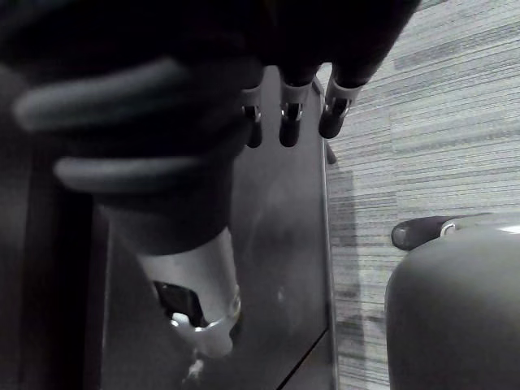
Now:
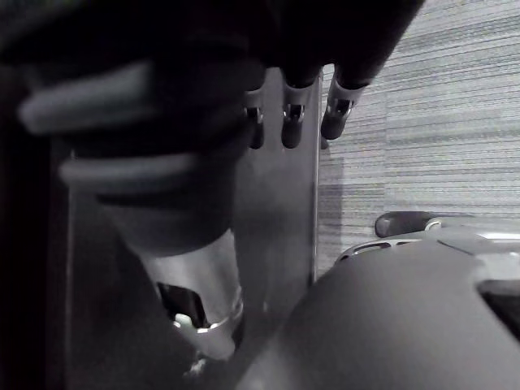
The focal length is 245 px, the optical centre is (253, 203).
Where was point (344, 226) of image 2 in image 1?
[359, 237]
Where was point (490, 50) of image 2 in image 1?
[484, 59]
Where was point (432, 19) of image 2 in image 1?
[425, 37]
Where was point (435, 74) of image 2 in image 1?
[433, 85]
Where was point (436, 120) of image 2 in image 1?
[440, 127]
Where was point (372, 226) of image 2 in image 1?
[388, 235]
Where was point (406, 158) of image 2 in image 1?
[415, 166]
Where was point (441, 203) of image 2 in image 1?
[456, 207]
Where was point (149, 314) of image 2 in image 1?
hidden
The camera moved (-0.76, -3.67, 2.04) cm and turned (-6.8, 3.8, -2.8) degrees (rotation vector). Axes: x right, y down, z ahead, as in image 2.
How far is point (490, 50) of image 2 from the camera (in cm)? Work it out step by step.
Match in image 1: (484, 59)
Lens distortion: too large to triangulate
Depth by eye ~ 51.3 cm
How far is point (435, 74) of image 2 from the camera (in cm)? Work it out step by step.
Match in image 1: (433, 85)
Lens distortion: small
Without the rotation = (433, 85) rotated by (6.8, -3.8, 2.8) degrees = (426, 63)
Shift in y = 63 - 74 = -11 px
Pixels from centre = 63 - 203 = -140 px
Depth = (focal length * move down - pixels from centre * move ahead) / shift = (245 * (-3.67) - (-140) * 2.04) / (-11) = (-899.15 - (-285.6)) / (-11) = -613.55 / (-11) = 55.8 cm
